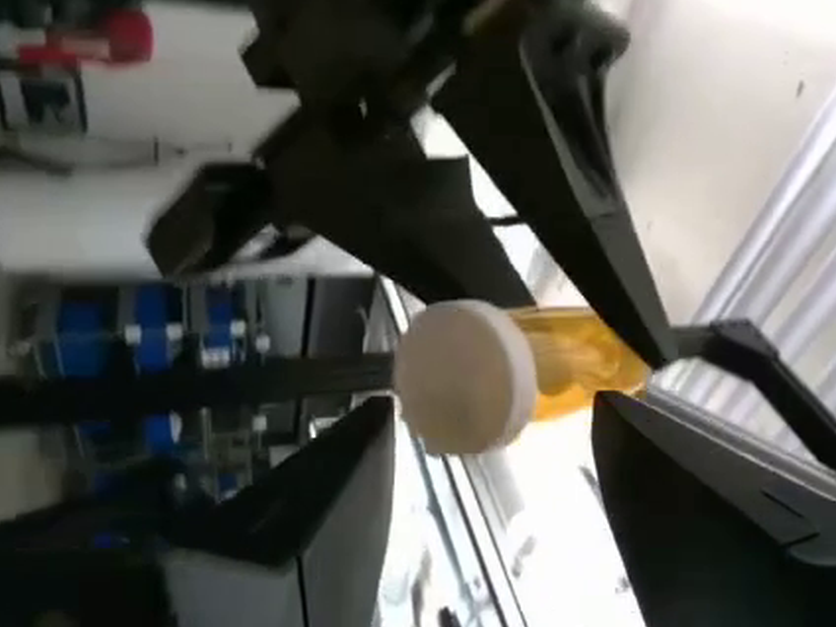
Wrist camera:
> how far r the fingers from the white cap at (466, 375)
about 1.3 centimetres
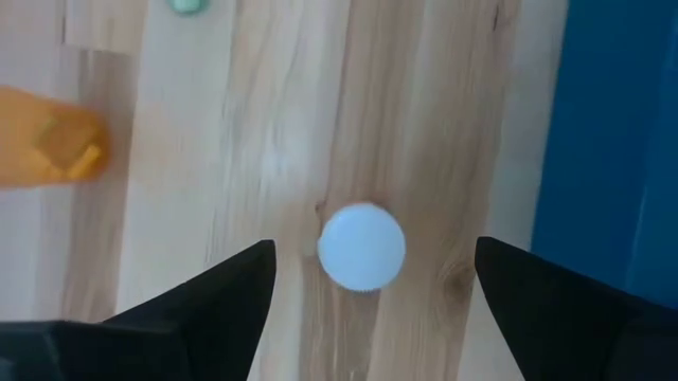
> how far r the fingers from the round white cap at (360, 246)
about 1.3 centimetres
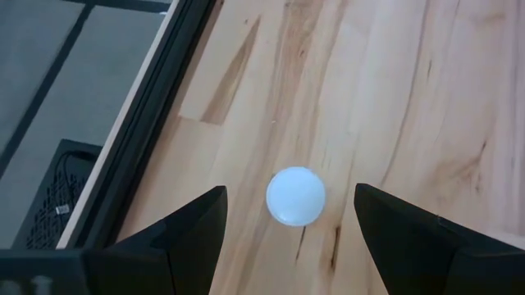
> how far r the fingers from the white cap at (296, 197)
about 0.5 centimetres
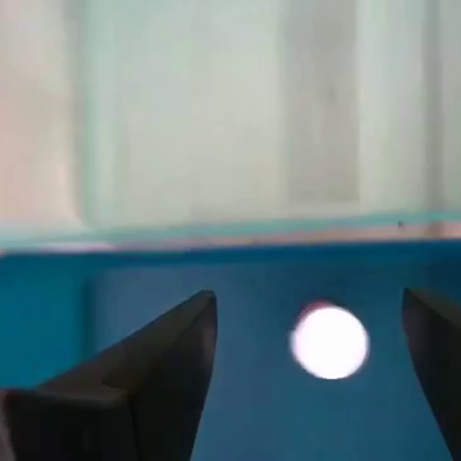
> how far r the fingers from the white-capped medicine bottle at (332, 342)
about 5.3 centimetres
